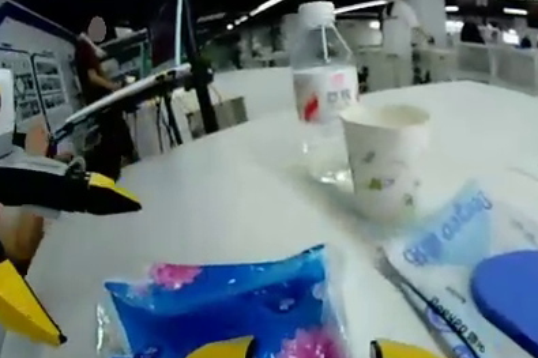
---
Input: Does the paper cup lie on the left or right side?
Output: Right.
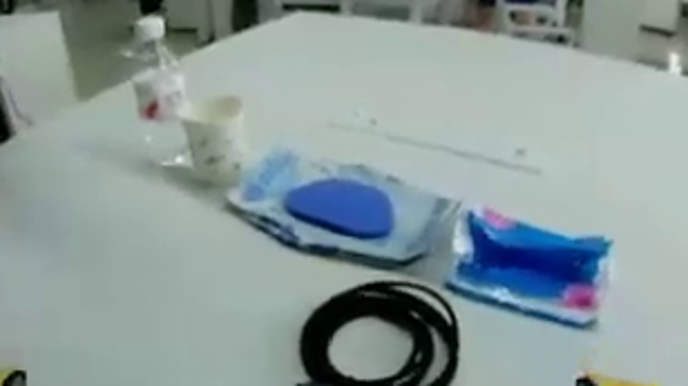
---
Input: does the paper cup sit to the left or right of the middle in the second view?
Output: Left.
